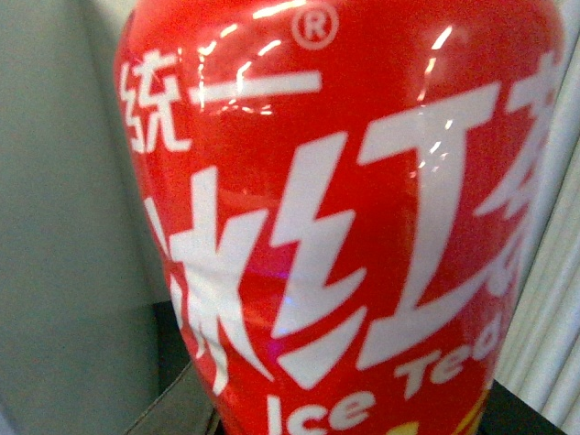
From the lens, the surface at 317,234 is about 6.1 centimeters away.
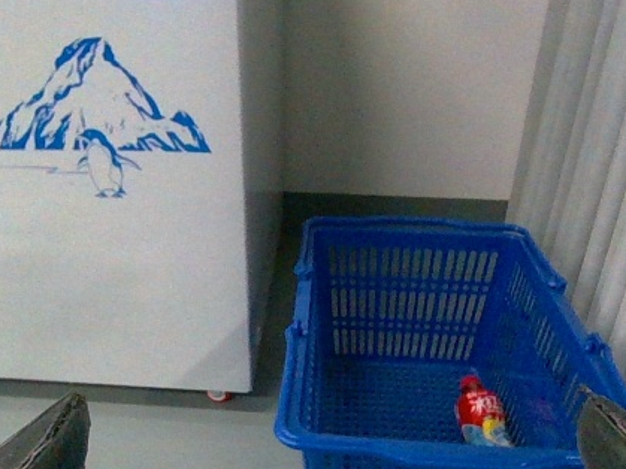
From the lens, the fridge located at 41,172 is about 67.2 centimeters away.
